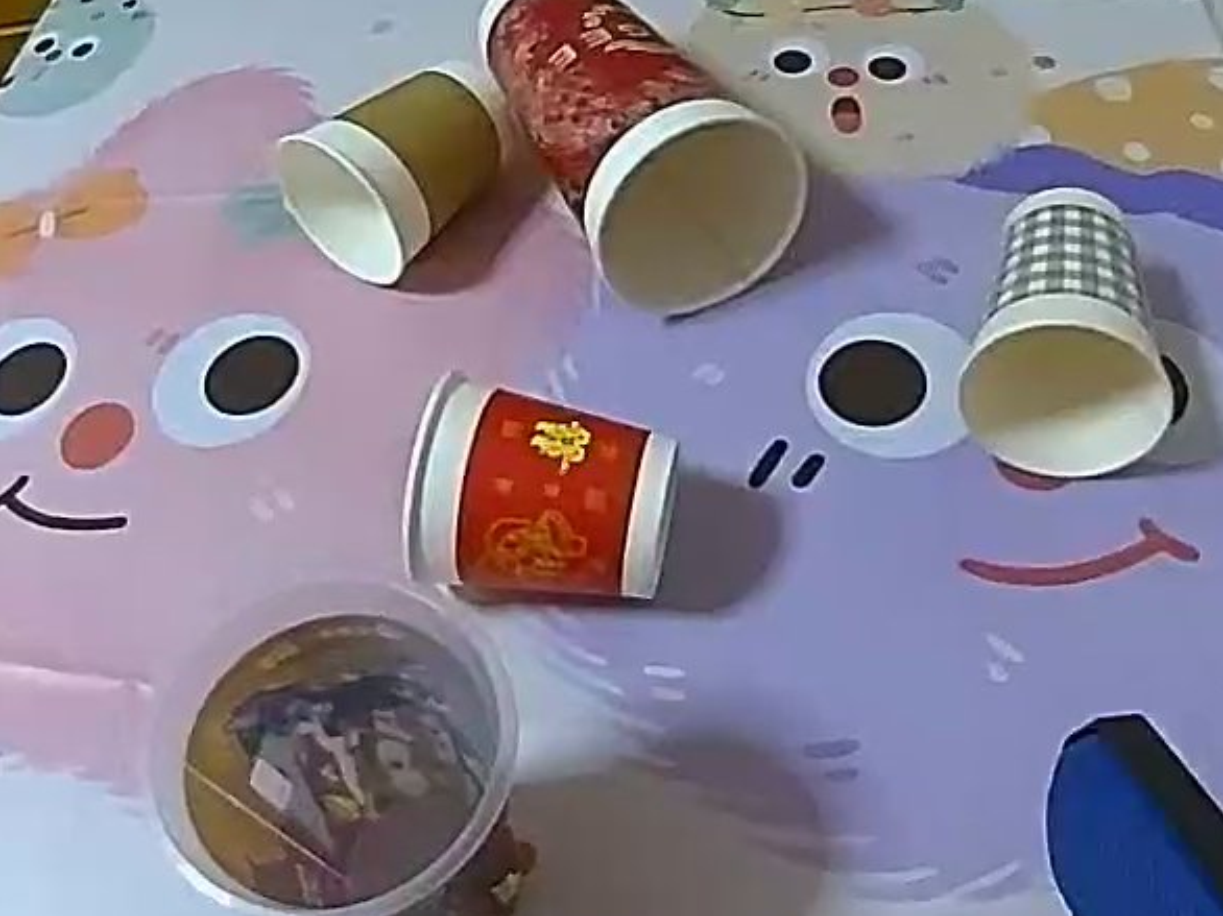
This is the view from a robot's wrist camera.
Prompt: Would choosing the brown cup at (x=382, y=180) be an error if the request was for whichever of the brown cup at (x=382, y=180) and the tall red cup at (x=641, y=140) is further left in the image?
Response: no

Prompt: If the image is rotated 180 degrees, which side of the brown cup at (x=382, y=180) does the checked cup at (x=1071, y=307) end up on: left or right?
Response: left

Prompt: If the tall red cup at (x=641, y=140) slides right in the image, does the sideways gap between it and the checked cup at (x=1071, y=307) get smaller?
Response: yes

